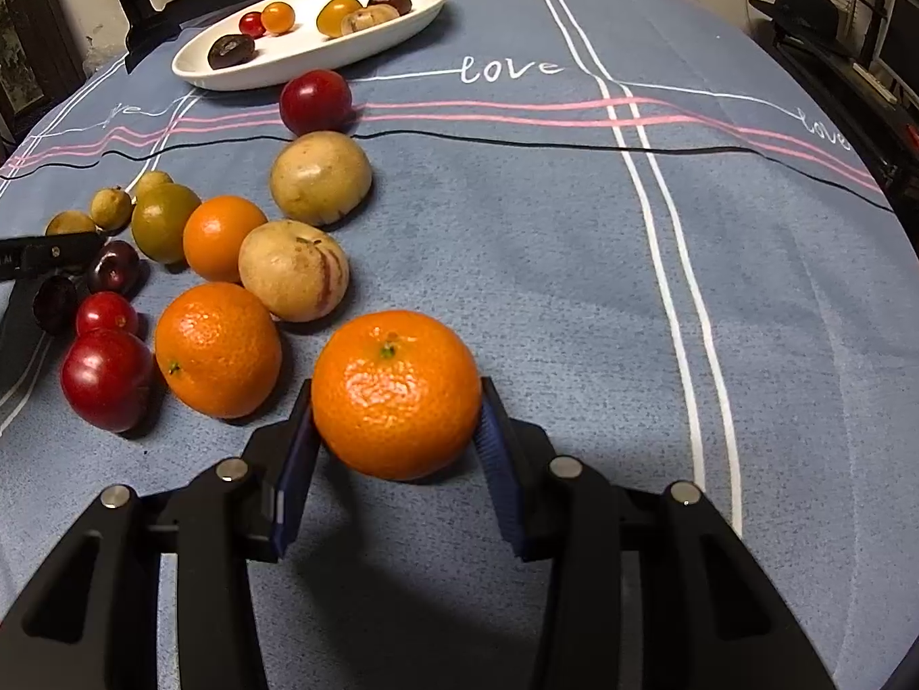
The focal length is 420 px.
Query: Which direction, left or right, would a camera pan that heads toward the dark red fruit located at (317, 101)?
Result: left
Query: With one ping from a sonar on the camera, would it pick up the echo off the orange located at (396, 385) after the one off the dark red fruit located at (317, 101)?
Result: no
